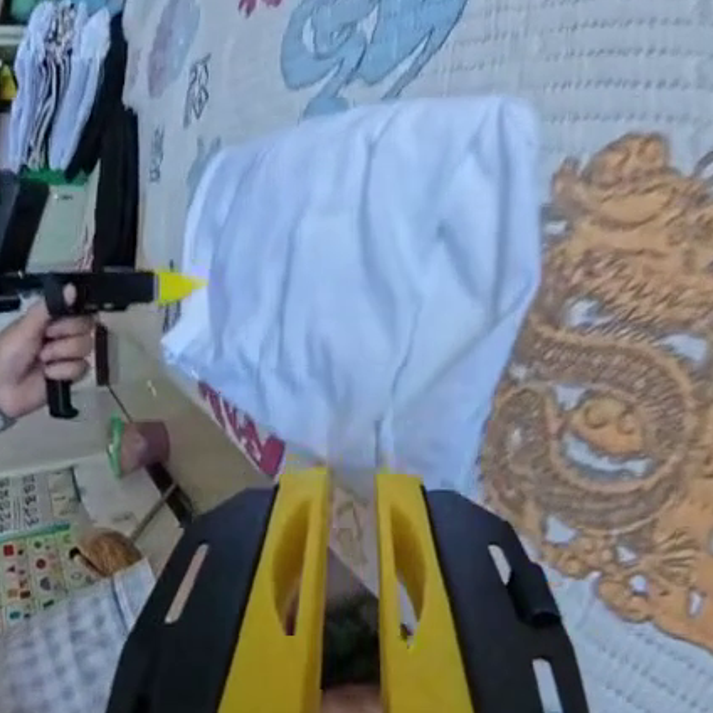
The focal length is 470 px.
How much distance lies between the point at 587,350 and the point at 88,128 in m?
0.961

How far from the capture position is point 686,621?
125 mm

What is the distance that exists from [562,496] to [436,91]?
0.191 metres

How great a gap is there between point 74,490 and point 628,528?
236.0 cm

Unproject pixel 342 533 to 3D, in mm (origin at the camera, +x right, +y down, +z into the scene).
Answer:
(-9, 110, 280)

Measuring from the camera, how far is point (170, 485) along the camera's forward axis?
2.060 meters

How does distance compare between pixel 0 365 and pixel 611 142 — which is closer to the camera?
pixel 611 142

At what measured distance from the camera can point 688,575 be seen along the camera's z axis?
0.421ft

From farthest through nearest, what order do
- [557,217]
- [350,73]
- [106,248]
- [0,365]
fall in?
[106,248]
[0,365]
[350,73]
[557,217]

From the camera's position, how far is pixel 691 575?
12.7 centimetres

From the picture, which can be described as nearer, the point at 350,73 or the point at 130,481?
the point at 350,73

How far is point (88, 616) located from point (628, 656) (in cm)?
40.1

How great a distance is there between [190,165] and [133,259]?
0.804 ft

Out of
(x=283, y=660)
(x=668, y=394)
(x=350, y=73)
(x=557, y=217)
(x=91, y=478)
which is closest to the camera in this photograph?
(x=283, y=660)

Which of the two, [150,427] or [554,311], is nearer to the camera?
[554,311]

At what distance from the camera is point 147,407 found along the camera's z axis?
97.58 inches

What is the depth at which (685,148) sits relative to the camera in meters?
0.134

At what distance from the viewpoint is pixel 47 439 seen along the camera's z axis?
234.6cm

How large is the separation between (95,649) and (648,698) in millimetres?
393

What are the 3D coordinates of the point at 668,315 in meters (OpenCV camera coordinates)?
(0.104, -0.019, 0.142)

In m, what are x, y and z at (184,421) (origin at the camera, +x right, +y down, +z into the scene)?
(-0.771, 0.262, 2.022)

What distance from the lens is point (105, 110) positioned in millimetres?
757

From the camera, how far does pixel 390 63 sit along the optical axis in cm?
23.6
